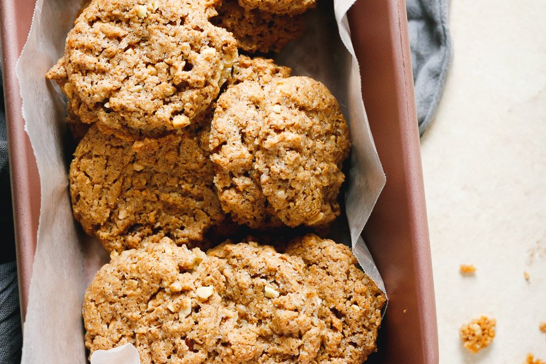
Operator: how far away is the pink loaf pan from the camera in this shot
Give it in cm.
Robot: Estimated at 37.3cm.
